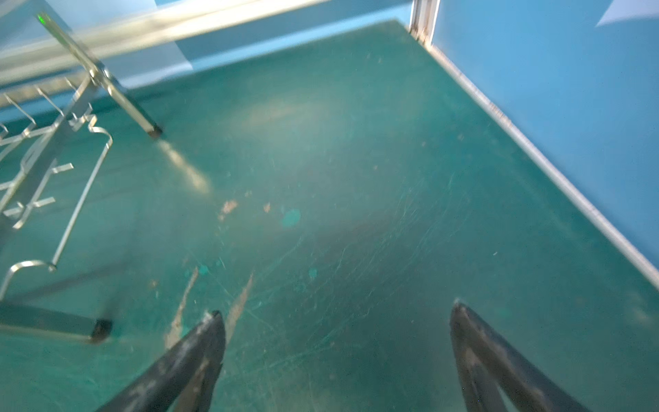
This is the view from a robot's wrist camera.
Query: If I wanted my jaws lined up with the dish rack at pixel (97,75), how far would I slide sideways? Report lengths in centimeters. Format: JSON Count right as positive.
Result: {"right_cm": -24.6}
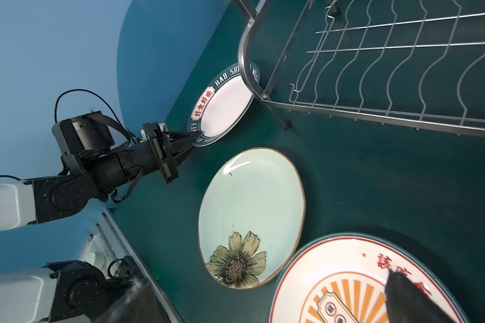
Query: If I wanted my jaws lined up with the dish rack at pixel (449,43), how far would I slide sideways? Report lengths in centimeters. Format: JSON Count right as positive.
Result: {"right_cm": 23.4}
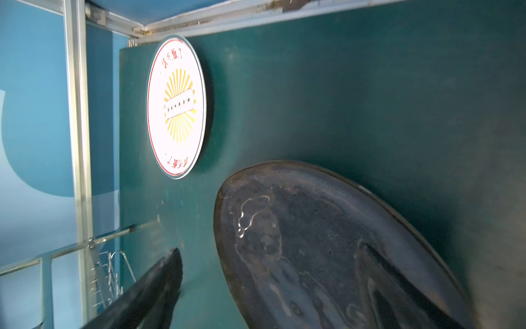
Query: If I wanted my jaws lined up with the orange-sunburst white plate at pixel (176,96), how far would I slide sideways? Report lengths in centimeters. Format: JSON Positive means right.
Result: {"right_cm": -12.5}
